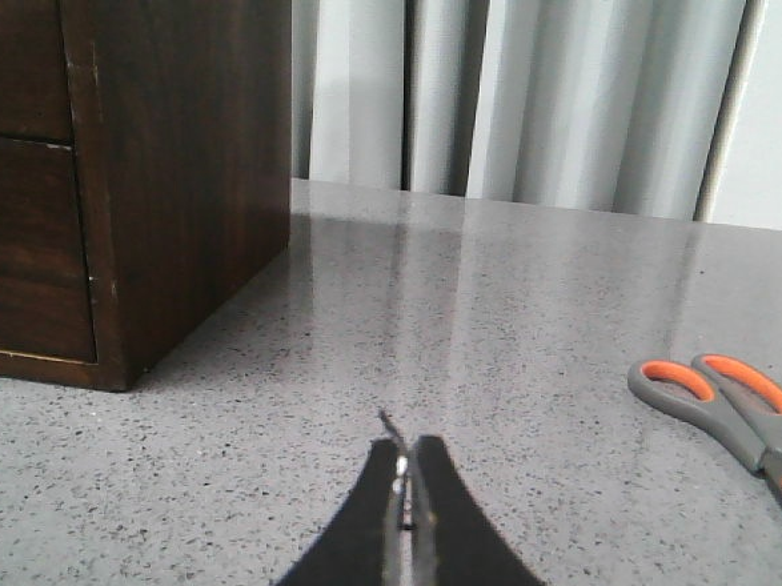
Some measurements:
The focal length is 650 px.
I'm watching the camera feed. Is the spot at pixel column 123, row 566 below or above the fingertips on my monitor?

below

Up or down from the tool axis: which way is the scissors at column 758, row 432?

down

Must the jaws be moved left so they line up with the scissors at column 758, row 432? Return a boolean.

false

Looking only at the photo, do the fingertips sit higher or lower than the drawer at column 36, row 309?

lower

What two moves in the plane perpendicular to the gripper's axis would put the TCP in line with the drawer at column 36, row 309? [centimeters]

16.8 centimetres to the left, 3.5 centimetres down

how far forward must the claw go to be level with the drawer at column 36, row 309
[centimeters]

18.2 centimetres

